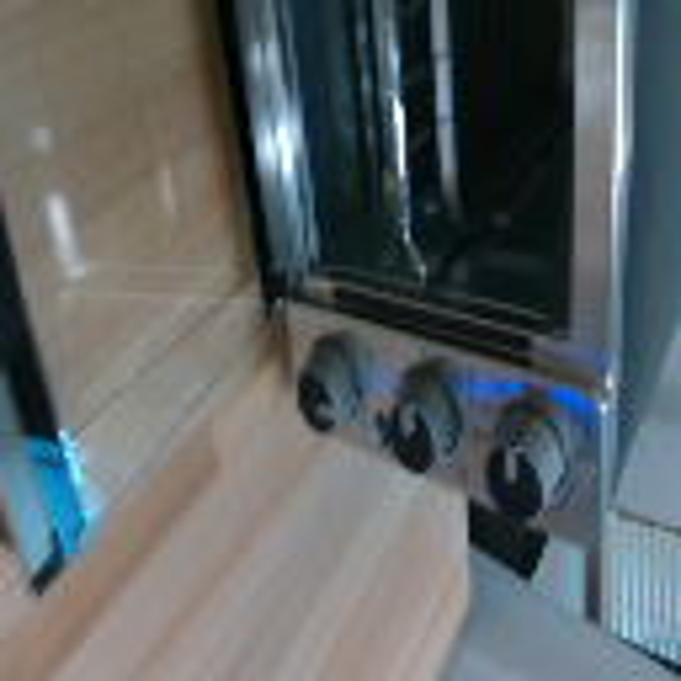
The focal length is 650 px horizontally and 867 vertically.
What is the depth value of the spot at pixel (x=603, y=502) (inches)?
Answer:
Roughly 13.2 in
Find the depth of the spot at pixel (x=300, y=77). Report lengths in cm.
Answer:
Roughly 39.0 cm
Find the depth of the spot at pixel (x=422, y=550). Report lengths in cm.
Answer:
Roughly 63.6 cm
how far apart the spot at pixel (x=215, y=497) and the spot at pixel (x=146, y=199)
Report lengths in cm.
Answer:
Roughly 14.4 cm
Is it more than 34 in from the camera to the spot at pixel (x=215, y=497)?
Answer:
No
